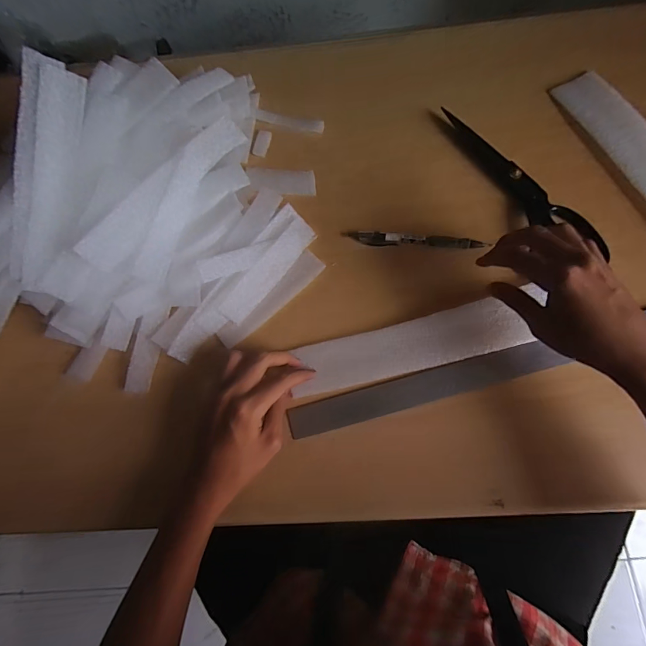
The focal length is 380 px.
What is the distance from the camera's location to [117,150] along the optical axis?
35.4cm

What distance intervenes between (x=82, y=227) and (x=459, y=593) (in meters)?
0.513

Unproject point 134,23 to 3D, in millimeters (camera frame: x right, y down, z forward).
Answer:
(-491, -778, 991)

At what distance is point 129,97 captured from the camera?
355 millimetres

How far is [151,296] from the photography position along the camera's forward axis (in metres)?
0.379

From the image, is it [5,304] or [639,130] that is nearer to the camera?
[5,304]

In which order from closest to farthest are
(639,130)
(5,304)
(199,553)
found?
1. (199,553)
2. (5,304)
3. (639,130)

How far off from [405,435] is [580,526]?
26.7cm

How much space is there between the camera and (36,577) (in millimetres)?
1081

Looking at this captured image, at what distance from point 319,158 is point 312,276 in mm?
150

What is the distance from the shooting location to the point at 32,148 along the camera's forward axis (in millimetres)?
336

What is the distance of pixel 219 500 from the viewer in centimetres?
32.3

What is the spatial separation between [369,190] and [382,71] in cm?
17.3

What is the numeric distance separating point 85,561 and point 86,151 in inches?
51.61

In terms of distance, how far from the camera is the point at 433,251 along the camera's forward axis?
40.3 cm

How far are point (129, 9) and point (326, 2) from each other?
19.70 inches

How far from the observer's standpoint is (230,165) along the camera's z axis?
393mm

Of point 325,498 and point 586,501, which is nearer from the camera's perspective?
point 586,501

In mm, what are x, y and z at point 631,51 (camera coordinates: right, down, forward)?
(367, -323, 453)

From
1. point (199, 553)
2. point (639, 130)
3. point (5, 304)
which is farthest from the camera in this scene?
point (639, 130)

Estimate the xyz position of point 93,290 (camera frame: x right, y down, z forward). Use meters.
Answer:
(-0.214, -0.030, 0.355)

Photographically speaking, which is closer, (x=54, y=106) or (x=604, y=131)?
(x=54, y=106)

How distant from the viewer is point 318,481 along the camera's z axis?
15.20 inches
